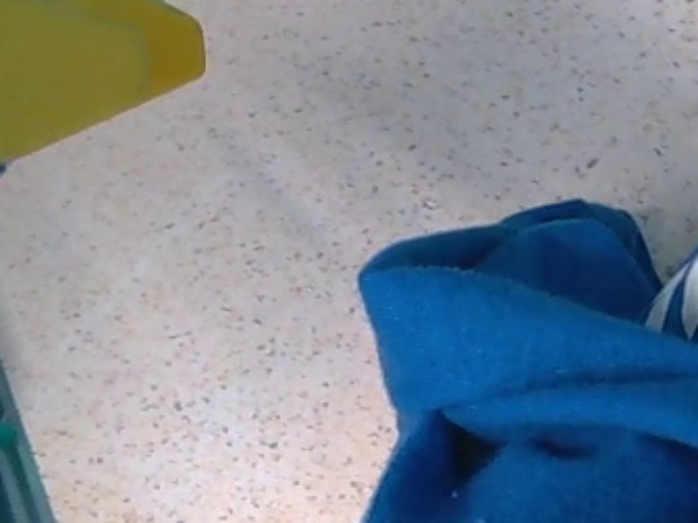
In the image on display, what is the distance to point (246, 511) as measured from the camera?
0.34 m

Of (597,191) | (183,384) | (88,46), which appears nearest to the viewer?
(88,46)

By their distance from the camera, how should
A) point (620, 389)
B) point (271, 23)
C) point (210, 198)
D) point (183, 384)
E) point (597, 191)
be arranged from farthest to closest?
point (271, 23), point (210, 198), point (183, 384), point (597, 191), point (620, 389)

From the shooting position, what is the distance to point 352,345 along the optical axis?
352 mm

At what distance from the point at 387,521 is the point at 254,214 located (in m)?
0.37

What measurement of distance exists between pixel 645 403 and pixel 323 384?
275 mm

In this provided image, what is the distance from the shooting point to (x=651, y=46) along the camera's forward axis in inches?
13.54

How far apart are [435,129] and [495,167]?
46 mm

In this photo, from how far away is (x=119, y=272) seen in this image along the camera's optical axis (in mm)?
477

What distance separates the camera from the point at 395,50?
0.44 meters

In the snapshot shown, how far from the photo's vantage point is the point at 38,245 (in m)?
0.54

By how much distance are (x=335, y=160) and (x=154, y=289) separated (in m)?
0.12

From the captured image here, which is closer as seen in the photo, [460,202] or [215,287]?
[460,202]

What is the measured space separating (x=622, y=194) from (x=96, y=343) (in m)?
0.29

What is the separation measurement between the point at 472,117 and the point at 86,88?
0.24 metres

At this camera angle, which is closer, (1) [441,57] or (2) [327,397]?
(2) [327,397]

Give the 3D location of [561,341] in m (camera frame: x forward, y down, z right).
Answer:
(0.092, 0.009, 0.025)

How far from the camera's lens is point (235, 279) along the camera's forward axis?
41.9 cm

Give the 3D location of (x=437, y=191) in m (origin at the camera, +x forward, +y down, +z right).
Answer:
(0.371, -0.031, 0.040)

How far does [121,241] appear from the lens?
49.2 centimetres

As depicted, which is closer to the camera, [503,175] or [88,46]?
[88,46]

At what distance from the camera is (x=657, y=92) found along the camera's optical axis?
33.0 centimetres

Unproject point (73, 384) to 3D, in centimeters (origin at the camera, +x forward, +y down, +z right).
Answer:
(45.0, 6.8, -14.9)
